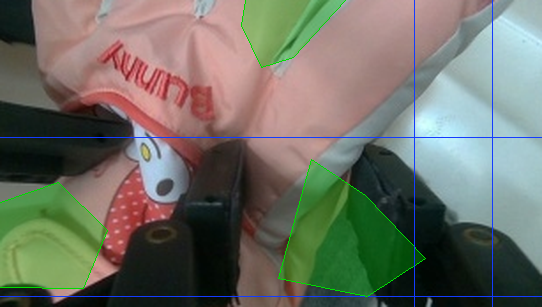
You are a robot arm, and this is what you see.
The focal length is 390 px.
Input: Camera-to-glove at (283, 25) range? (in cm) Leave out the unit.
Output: 9.4
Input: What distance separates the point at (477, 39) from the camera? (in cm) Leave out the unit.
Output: 21.0
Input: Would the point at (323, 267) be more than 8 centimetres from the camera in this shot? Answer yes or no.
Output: yes
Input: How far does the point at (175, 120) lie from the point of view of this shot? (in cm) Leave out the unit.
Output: 10.1
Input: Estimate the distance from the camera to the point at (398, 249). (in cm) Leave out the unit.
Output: 7.5
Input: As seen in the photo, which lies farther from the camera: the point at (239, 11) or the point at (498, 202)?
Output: point at (498, 202)
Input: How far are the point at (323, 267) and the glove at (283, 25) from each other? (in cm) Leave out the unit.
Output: 13.9
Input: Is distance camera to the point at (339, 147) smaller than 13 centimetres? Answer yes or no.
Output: yes
